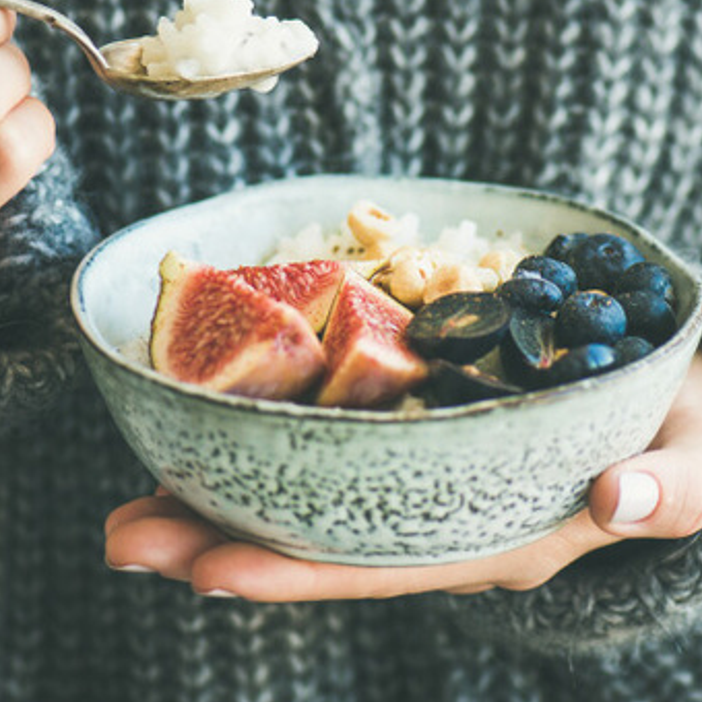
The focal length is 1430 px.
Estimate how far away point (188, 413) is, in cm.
30.6
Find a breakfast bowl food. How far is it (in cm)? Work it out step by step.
Location: (325, 424)
Edges: (83, 343), (672, 399)
Size in pixels = sqrt((672 - 83)**2 + (399 - 343)**2) = 592 px
Actual size ~ 13.3 cm
Depth = focal length * actual size / size in pixels = 1430 * 13.3 / 592 = 32.1 cm
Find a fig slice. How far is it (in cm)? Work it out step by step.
Location: (230, 335)
Edges: (157, 298), (318, 378)
Size in pixels = sqrt((318 - 157)**2 + (378 - 298)**2) = 180 px
Actual size ~ 4.2 cm
Depth = focal length * actual size / size in pixels = 1430 * 4.2 / 180 = 33.4 cm
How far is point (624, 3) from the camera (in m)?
0.470
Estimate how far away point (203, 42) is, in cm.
35.7
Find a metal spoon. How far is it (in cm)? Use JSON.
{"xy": [102, 58], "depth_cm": 36.8}
